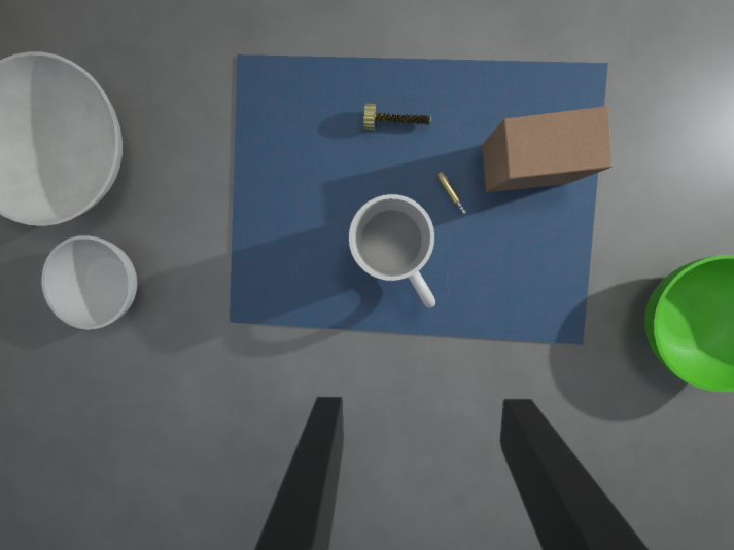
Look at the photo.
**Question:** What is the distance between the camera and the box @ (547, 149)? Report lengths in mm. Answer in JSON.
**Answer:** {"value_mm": 308}

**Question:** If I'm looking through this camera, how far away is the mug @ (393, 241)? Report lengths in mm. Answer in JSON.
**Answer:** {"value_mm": 394}

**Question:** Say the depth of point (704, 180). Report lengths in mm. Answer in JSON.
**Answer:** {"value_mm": 378}

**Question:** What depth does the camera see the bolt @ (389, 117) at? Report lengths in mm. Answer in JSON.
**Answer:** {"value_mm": 376}

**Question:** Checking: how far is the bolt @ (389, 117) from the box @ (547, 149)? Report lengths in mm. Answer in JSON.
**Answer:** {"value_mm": 147}

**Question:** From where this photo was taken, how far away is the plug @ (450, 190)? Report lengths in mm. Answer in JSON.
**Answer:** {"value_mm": 383}

